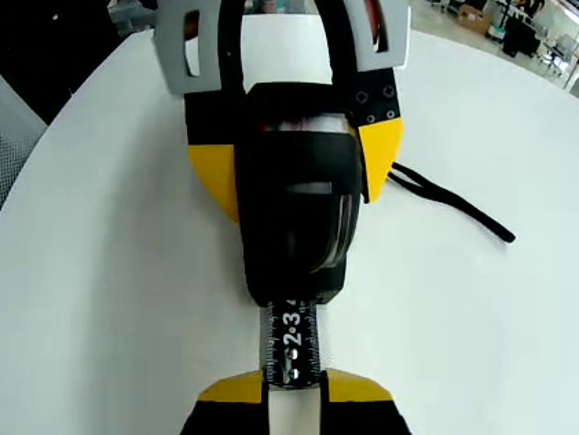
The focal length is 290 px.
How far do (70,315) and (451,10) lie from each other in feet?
17.18

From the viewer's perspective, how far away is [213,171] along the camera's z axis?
124 mm

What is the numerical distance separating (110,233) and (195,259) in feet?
0.21

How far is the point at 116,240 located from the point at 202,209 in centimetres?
5.9

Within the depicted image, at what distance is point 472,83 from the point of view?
0.30 meters

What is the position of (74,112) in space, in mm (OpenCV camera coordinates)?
(-235, -119, 240)

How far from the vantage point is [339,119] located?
97mm

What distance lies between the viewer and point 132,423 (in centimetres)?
10.1

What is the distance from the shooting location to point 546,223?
179 millimetres

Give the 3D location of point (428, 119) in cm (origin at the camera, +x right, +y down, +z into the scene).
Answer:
(12.7, -9.3, 23.8)

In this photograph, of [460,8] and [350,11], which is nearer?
[350,11]

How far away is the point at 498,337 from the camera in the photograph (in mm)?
129

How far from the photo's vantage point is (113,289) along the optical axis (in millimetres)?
140

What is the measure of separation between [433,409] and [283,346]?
8.6 cm

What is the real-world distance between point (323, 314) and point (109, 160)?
0.19 m

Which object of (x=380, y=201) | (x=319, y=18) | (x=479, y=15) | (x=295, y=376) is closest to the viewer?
(x=295, y=376)

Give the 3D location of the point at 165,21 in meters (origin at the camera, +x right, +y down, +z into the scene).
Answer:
(-0.049, -0.078, 0.088)

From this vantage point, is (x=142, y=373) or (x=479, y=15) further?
(x=479, y=15)

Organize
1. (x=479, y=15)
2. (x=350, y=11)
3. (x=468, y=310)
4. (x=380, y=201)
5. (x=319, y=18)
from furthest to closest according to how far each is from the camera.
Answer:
(x=479, y=15), (x=319, y=18), (x=380, y=201), (x=468, y=310), (x=350, y=11)

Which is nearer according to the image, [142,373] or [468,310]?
[142,373]

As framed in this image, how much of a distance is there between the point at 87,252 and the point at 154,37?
0.434 ft

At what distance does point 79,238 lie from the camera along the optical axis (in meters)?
0.16

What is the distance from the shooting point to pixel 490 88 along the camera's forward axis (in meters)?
0.30
